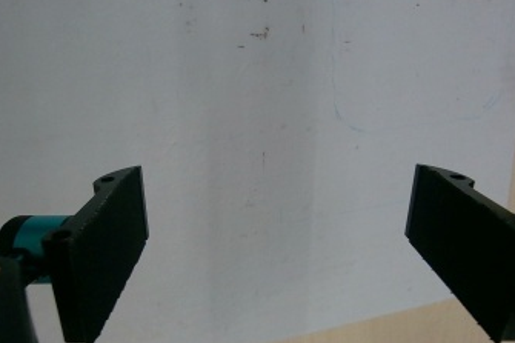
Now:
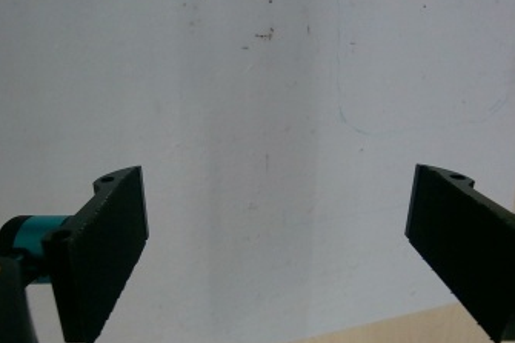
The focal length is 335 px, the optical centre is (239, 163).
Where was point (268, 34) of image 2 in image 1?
[263, 33]
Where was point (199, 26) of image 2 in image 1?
[195, 26]
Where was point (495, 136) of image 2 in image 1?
[489, 133]
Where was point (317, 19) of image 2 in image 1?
[312, 18]
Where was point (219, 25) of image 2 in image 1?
[215, 24]
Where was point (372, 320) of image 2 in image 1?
[370, 317]
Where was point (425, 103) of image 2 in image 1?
[419, 101]
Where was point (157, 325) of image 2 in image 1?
[156, 323]
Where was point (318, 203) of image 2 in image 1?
[315, 201]
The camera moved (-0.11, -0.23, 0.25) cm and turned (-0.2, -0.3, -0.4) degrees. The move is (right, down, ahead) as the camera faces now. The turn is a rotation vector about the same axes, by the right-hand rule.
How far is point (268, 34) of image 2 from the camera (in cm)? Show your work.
Same point in image 1: (263, 33)
Lens distortion: small
Without the rotation = (263, 33) rotated by (0.2, 0.3, 0.4) degrees = (266, 32)
Shift in x = 266 - 268 = -2 px, too small to triangulate
Depth ≈ 24.4 cm
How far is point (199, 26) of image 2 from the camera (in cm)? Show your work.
Same point in image 1: (195, 26)
Lens distortion: small
Without the rotation = (195, 26) rotated by (0.2, 0.3, 0.4) degrees = (198, 24)
Shift in y = 24 - 26 = -2 px, too small to triangulate
Depth ≈ 23.2 cm
